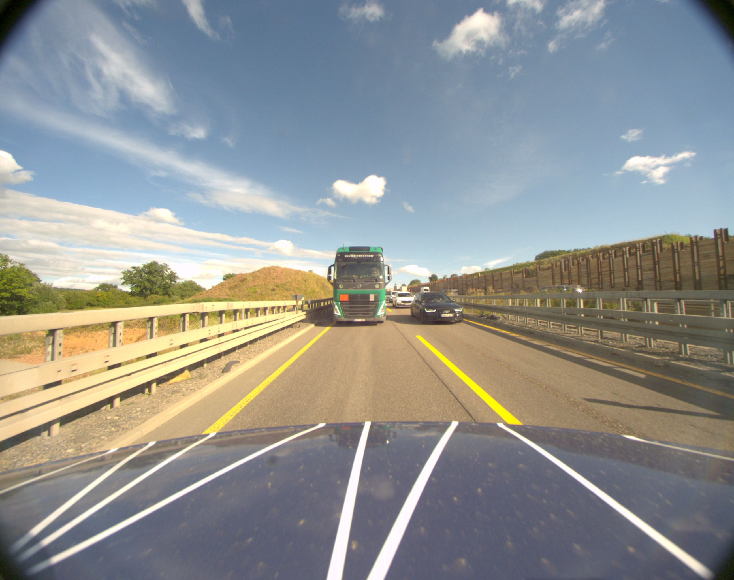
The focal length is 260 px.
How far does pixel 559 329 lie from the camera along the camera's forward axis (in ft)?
31.9

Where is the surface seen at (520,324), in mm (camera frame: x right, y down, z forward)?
(6532, 1359, 11061)

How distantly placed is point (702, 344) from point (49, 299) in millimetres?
107809

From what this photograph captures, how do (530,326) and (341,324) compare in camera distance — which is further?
(341,324)

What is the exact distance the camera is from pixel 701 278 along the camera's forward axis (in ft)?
56.8

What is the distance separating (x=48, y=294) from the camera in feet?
217

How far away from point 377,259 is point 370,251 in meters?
0.51

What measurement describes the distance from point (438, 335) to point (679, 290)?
21.7 m

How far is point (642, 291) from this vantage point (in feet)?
68.9

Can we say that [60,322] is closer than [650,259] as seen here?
No

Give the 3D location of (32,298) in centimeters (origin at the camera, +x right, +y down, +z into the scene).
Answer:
(-8350, 140, 6402)

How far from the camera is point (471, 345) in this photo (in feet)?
25.2

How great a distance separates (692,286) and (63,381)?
29.6 m

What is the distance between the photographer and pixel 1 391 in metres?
2.15

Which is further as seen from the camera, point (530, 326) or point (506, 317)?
point (506, 317)

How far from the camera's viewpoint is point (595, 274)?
25347 mm

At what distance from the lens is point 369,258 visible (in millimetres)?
11549

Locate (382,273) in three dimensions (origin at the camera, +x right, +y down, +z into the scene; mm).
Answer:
(684, -972, 12924)

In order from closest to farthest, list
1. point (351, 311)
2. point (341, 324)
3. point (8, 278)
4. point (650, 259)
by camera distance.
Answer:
point (351, 311) < point (341, 324) < point (650, 259) < point (8, 278)

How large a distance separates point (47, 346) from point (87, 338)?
0.37 m

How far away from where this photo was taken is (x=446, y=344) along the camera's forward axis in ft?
25.7

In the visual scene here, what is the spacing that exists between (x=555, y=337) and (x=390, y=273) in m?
6.74

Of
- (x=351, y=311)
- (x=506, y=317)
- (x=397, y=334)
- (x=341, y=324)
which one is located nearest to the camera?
(x=397, y=334)
